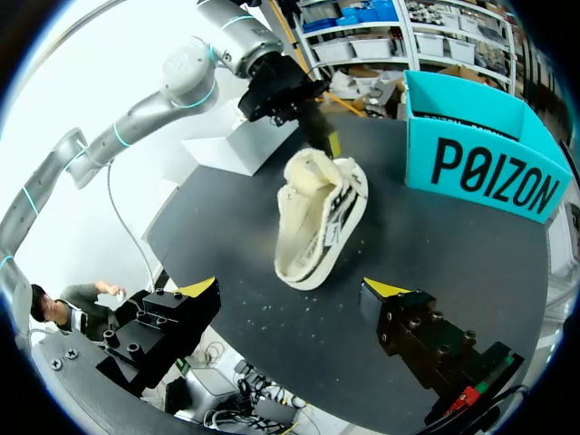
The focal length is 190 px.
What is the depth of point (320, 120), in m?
0.26
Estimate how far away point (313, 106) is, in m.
0.25
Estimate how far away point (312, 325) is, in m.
0.25
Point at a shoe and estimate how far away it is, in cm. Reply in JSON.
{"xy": [316, 213], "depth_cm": 32.0}
